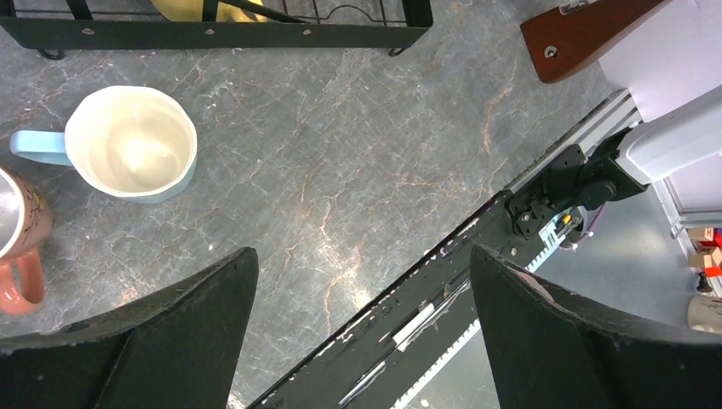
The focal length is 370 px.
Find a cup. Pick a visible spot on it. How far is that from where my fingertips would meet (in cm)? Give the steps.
Where the fingertips would meet: at (361, 251), depth ~ 14.9 cm
Cup: at (126, 144), depth ~ 34.5 cm
Forward = object depth - fingertip depth = 34.5 - 14.9 = 19.6 cm
Right of the fingertips ~ -22.5 cm
Down from the fingertips ~ -7.6 cm
Straight-line distance = sqrt(forward**2 + right**2 + down**2) = sqrt(19.6**2 + (-22.5)**2 + (-7.6)**2) = 30.8 cm
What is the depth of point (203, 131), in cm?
38.8
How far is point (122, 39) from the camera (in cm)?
32.6
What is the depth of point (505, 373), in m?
0.110
